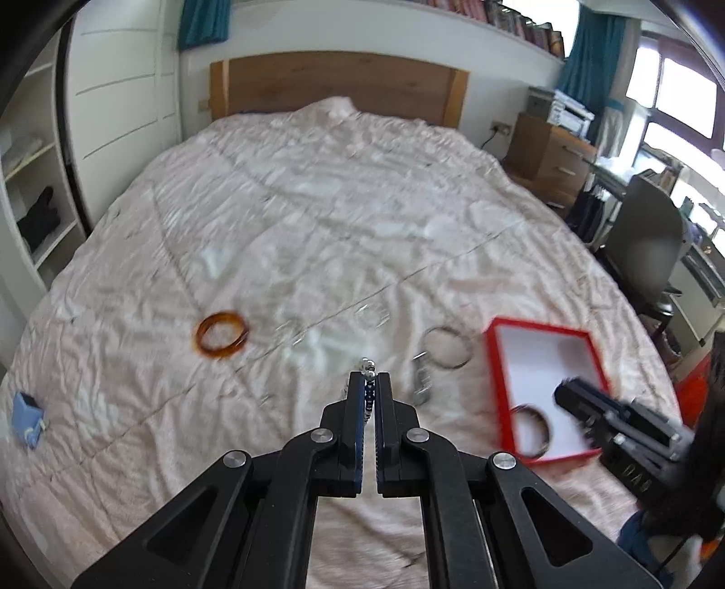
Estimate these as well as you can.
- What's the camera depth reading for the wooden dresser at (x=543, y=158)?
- 128.5 cm.
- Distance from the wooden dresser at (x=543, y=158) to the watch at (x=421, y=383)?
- 172.8 cm.
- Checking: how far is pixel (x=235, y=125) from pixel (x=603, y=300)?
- 156.4 cm.
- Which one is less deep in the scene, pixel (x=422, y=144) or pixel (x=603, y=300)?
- Pixel (x=603, y=300).
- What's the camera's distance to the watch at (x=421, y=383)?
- 32.1 cm.
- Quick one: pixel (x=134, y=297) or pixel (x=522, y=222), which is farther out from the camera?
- Pixel (x=522, y=222).
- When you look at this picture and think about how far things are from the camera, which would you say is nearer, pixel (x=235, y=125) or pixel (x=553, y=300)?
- Pixel (x=553, y=300).
